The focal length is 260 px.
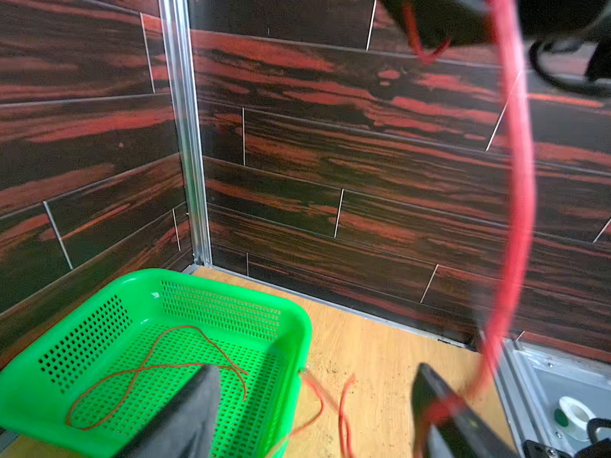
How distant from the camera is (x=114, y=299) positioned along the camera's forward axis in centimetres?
46.5

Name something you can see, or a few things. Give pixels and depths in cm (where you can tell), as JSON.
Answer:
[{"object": "hanging red cable", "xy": [521, 199]}, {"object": "white tape roll", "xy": [573, 416], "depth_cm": 41.4}]

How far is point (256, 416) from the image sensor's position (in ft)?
1.30

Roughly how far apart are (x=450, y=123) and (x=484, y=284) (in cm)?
32.0

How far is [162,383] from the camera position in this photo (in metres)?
0.42

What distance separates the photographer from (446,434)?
61mm

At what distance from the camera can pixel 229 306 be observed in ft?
1.61

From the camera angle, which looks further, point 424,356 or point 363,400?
point 424,356

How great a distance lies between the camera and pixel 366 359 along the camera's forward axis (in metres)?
0.50

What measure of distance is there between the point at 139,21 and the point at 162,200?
0.29 meters

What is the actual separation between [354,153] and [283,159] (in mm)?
148

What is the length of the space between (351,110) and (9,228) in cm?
50.5

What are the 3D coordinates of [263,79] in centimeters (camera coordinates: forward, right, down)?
(48.5, -7.7, -26.1)

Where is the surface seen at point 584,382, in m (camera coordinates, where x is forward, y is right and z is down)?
(0.496, 0.563, 0.290)

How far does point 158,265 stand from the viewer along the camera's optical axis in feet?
1.94

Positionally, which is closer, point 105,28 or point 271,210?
point 105,28

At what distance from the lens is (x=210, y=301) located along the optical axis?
1.622ft

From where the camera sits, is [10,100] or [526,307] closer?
[10,100]
